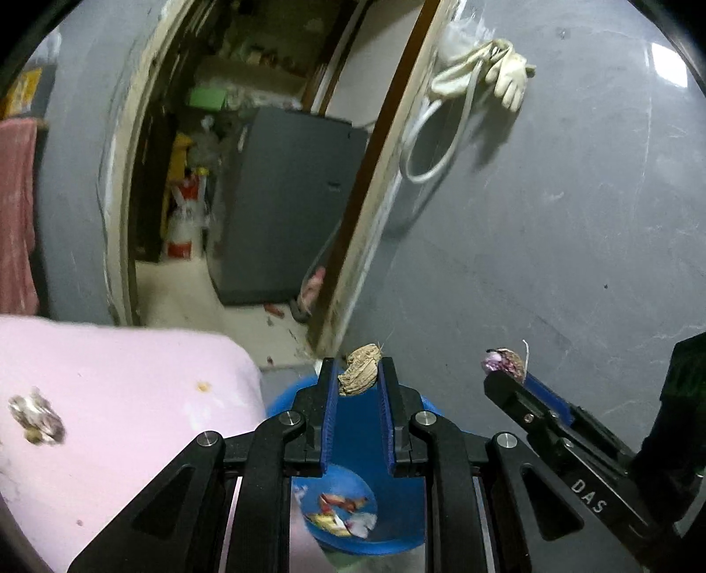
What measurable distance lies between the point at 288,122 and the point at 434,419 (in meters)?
1.024

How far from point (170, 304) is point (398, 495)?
110.9 cm

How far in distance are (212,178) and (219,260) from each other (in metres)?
0.580

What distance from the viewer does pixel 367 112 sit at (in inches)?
41.71

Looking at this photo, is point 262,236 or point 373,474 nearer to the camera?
point 373,474

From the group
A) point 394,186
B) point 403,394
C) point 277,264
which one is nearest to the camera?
point 403,394

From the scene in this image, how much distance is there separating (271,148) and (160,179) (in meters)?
0.694

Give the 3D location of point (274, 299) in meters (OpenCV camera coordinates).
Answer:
(-0.372, 0.012, 1.216)

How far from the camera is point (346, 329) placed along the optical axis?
3.238 feet

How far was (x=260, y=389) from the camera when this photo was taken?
0.259 m

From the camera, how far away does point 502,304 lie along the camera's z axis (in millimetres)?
580

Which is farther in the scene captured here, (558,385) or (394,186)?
(394,186)

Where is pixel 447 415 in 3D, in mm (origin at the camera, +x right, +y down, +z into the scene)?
(267, 339, 694)

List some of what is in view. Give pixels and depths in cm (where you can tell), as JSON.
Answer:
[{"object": "table", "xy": [110, 397]}, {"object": "small scrap", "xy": [360, 369], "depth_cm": 12.7}]

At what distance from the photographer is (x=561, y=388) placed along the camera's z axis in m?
0.439

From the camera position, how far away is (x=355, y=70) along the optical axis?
1.151 meters

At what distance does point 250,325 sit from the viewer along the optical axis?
42.04 inches

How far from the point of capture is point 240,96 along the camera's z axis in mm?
1236
